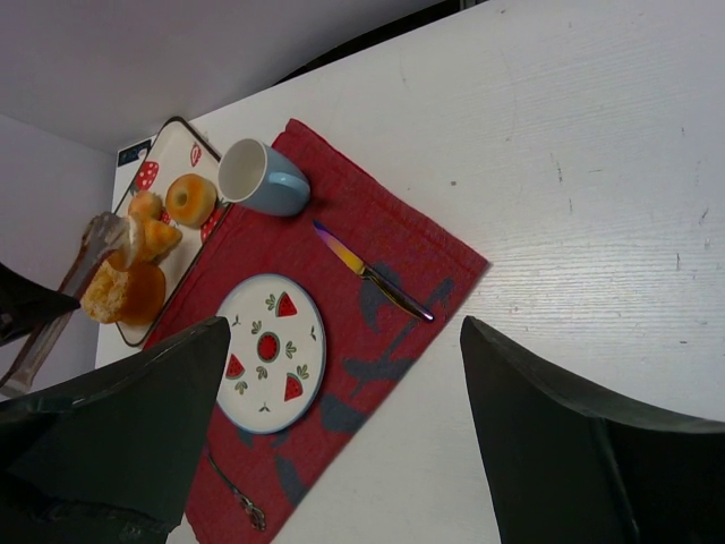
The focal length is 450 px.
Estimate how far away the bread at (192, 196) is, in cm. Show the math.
Real size ≈ 8.0 cm
Opposite edges: (179, 223), (201, 178)
Size in pixels = sqrt((201 - 179)^2 + (223 - 178)^2) = 50 px
Depth = focal length * real size / size in pixels = 450 * 8.0 / 50 = 72.0 cm
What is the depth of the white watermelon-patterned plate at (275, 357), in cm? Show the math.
Real size ≈ 20.4 cm
Opposite edges: (271, 274), (271, 432)
Size in pixels = 432 - 274 = 158 px
Depth = focal length * real size / size in pixels = 450 * 20.4 / 158 = 58.1 cm
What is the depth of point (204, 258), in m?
0.68
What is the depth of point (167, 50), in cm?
63.7
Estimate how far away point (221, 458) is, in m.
0.61
